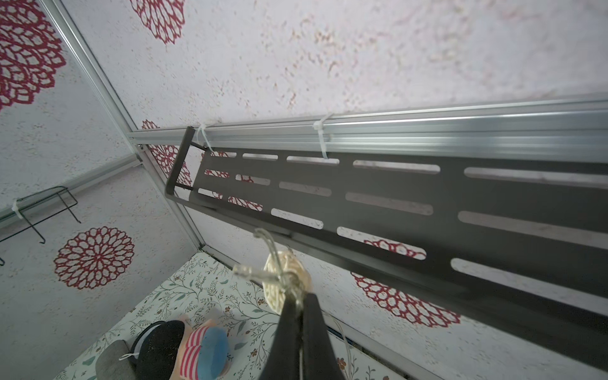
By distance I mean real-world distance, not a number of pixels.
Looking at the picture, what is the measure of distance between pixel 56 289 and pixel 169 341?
0.412m

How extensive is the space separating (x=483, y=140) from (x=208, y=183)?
1.153 ft

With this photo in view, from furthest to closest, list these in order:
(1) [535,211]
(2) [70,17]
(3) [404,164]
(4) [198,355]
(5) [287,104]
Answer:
(2) [70,17]
(4) [198,355]
(5) [287,104]
(3) [404,164]
(1) [535,211]

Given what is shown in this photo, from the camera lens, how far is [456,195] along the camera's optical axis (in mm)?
160

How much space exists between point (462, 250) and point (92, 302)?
92.4cm

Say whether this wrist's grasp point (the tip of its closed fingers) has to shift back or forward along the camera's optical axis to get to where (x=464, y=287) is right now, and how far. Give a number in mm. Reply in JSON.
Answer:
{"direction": "forward", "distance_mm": 44}

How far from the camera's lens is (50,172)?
0.538 m

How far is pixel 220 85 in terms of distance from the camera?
0.330m

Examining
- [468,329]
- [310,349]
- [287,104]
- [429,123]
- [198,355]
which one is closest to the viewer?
[310,349]

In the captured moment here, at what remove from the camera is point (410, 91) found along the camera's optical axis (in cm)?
18.8

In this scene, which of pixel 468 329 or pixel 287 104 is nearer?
pixel 287 104

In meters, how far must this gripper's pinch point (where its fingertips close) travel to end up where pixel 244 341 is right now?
0.505

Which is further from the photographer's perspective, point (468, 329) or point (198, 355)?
point (198, 355)

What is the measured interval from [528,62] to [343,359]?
48.2 cm

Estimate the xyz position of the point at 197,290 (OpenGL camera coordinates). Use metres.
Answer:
(-0.320, -0.297, -0.649)

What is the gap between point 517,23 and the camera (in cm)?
13.5

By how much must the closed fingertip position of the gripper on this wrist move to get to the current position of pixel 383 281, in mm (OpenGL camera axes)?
(61, -17, -65)

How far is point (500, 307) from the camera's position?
12.5 cm

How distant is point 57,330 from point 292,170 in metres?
0.829

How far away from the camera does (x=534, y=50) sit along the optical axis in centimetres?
13.7

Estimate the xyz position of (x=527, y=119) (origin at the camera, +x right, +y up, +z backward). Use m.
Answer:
(0.145, 0.040, -0.136)

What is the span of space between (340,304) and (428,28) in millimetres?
474

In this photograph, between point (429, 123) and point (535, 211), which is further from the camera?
point (429, 123)

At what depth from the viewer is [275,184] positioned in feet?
0.883

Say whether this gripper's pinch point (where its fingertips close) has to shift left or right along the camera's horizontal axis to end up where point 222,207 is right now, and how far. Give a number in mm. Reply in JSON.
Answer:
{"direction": "left", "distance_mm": 115}

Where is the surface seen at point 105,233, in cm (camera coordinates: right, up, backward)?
(-59.0, -13.4, -63.7)

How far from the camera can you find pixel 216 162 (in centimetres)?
36.1
